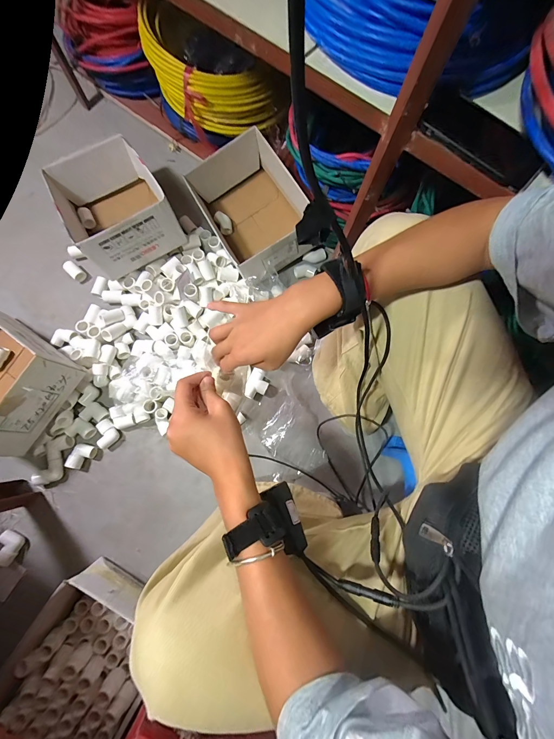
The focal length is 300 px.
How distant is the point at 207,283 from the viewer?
0.78 metres

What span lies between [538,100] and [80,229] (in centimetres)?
94.0

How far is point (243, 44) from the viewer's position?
474 mm

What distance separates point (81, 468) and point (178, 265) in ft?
1.72

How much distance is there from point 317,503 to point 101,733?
1.698ft

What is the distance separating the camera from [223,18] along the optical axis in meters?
0.46

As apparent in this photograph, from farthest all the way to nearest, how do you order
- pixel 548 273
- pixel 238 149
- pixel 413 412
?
1. pixel 238 149
2. pixel 413 412
3. pixel 548 273

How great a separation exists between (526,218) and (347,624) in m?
0.41

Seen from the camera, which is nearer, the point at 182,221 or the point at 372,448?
the point at 372,448

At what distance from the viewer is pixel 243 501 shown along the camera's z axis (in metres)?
0.29

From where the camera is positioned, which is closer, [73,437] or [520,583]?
[520,583]

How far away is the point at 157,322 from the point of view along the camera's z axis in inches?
29.64

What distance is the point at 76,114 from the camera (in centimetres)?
96.3

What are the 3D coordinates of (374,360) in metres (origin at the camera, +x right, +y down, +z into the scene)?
(0.144, -0.014, 0.449)

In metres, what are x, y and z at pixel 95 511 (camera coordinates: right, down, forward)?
(-0.404, 0.315, 0.677)

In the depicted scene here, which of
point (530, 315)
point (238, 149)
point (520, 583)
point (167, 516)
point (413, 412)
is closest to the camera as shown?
point (520, 583)

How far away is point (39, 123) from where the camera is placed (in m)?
0.95

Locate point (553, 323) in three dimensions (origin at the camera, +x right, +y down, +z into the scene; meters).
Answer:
(0.279, -0.047, 0.308)

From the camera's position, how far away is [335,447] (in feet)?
2.36

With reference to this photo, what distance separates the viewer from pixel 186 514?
2.224ft

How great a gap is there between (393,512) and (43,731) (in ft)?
2.27

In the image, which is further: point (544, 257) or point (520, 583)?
point (544, 257)

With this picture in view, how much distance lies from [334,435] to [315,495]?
17.2 centimetres
